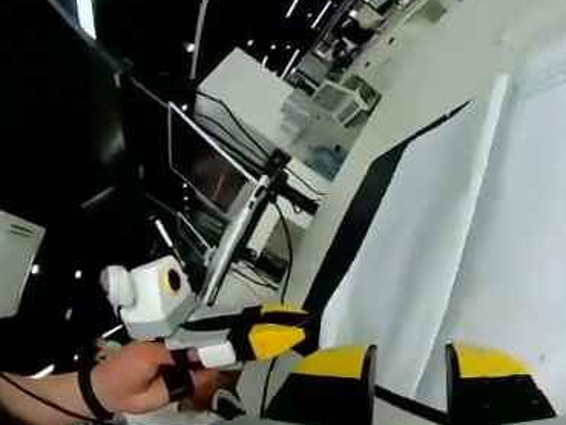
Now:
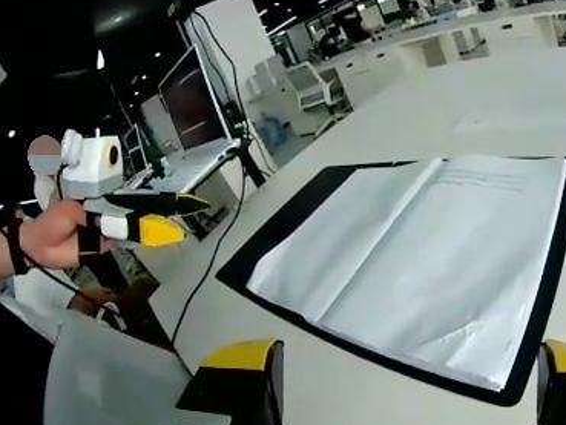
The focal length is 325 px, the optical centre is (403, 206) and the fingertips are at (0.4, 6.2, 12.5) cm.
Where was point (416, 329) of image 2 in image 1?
out of view
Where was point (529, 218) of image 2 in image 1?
out of view
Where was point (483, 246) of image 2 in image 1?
out of view
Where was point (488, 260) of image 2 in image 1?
out of view
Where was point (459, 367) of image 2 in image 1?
out of view
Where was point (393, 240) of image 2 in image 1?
[493, 207]
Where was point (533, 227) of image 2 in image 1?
out of view
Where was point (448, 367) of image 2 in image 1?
out of view
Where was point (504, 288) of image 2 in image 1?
out of view
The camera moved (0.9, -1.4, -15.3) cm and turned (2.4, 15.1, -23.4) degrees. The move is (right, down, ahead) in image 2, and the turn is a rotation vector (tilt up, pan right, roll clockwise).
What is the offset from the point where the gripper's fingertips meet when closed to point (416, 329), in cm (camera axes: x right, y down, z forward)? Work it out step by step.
In image 1: out of view, so can't triangulate
Depth ≈ 25.2 cm
Right of the camera ≈ 1.0 cm
Down from the camera ≈ 10.0 cm
Offset = (right, down, depth) - fingertips = (1.0, 10.0, 25.2) - (0.4, 6.2, 12.5) = (0.6, 3.8, 12.7) cm
Would closing now pinch that exact spot? no
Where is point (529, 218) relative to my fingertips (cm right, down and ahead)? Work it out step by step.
In image 1: out of view, so can't triangulate
Depth ≈ 31.7 cm
Right of the camera ≈ 13.0 cm
Down from the camera ≈ 1.2 cm
Offset = (right, down, depth) - fingertips = (13.0, 1.2, 31.7) - (0.4, 6.2, 12.5) = (12.6, -5.0, 19.2) cm
Would closing now pinch that exact spot? no
